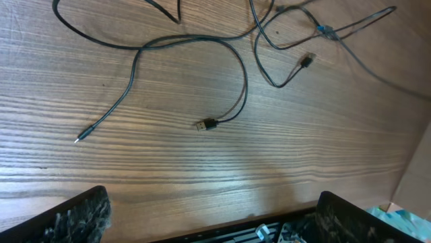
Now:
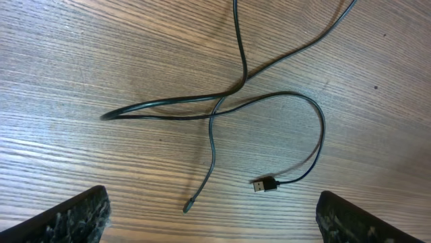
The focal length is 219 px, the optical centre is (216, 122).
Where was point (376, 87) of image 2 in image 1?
[277, 32]
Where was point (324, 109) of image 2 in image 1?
[240, 51]
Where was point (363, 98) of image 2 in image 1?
[270, 42]
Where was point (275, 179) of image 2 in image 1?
[215, 119]
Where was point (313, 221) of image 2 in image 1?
[258, 159]
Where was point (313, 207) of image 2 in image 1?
[255, 146]
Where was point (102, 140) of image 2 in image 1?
[47, 88]
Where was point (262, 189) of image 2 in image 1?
[204, 128]
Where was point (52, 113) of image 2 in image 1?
out of view
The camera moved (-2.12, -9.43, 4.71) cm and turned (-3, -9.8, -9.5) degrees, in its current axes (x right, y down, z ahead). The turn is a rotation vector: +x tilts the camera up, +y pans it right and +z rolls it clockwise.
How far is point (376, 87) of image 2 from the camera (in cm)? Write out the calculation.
In image 1: (277, 32)
Lens distortion: small
Without the rotation = (277, 32) rotated by (3, 9.8, 9.5) degrees = (339, 27)
Parallax in y = 27 - 87 = -60 px
Pixels from centre = 27 - 122 = -95 px
Depth = (focal length * move down - pixels from centre * move ahead) / parallax = (219 * (-9.43) - (-95) * 4.71) / (-60) = (-2065.17 - (-447.45)) / (-60) = -1617.72 / (-60) = 27.0 cm
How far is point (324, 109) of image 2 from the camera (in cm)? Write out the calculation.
In image 1: (240, 51)
Lens distortion: small
Without the rotation = (240, 51) rotated by (3, 9.8, 9.5) degrees = (293, 44)
Parallax in y = 44 - 109 = -65 px
Pixels from centre = 44 - 122 = -78 px
Depth = (focal length * move down - pixels from centre * move ahead) / parallax = (219 * (-9.43) - (-78) * 4.71) / (-65) = (-2065.17 - (-367.38)) / (-65) = -1697.79 / (-65) = 26.1 cm
